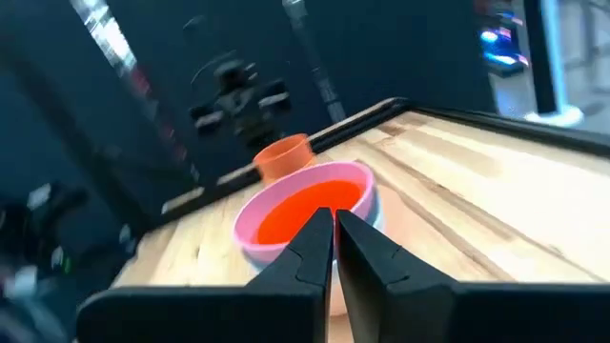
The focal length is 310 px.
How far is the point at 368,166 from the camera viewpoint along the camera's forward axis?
1.845 ft

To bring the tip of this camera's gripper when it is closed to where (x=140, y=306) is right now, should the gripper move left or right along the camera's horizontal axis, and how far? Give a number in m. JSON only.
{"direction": "left", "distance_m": 0.029}

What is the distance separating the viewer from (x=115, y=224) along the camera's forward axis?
75.8 centimetres

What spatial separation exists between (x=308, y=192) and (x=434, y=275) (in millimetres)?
289

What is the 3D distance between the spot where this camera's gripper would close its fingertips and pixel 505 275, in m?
0.234

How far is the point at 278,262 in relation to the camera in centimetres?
6.7

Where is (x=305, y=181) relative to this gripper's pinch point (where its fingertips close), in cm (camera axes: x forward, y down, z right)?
(24.9, -0.9, -1.0)

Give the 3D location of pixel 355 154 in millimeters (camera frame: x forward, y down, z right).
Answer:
(635, -37, 102)

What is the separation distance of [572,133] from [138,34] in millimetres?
1216

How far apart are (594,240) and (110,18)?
4.327 feet

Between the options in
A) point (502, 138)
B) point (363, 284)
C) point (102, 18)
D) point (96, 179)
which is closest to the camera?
point (363, 284)

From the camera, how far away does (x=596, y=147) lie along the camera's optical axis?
341 millimetres

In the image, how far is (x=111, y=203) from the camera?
733 millimetres

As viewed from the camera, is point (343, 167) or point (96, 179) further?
point (96, 179)

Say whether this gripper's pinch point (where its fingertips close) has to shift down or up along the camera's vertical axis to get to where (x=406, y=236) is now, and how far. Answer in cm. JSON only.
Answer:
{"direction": "down", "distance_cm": 5.5}

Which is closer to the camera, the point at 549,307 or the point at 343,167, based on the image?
the point at 549,307

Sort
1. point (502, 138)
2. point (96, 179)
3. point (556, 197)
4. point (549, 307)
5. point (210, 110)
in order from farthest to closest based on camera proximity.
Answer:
point (96, 179) → point (210, 110) → point (502, 138) → point (556, 197) → point (549, 307)

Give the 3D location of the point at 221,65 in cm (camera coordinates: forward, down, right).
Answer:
(56.0, -19.5, -15.1)

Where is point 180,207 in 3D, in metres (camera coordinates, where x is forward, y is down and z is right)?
(0.723, 0.080, -0.290)

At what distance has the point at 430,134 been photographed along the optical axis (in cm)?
57.7

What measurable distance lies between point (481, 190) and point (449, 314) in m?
0.389

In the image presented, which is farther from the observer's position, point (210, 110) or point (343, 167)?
point (210, 110)

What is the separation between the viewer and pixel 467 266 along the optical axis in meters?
0.287

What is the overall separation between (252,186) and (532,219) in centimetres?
53.0

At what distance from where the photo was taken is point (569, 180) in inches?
12.97

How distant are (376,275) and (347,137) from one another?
2.263ft

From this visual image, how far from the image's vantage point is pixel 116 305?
34mm
